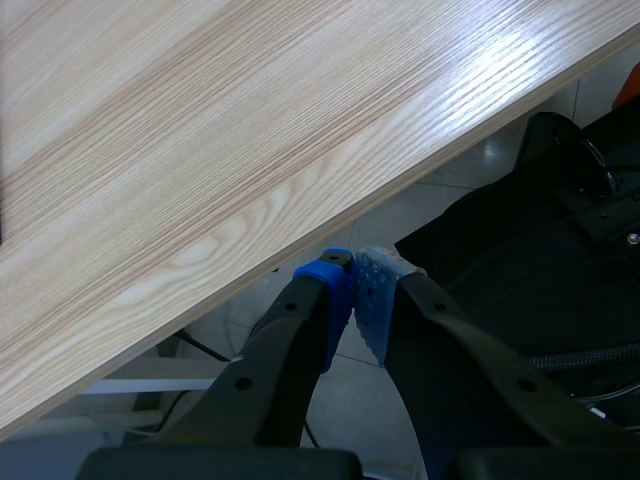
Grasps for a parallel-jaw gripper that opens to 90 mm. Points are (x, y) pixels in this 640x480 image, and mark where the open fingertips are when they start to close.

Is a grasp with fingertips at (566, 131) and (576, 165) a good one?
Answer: No

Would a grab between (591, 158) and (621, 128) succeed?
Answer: No

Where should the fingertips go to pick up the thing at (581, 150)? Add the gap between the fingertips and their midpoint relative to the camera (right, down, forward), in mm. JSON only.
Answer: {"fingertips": [[554, 165], [594, 136]], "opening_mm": 44, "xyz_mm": [245, -95, 379]}

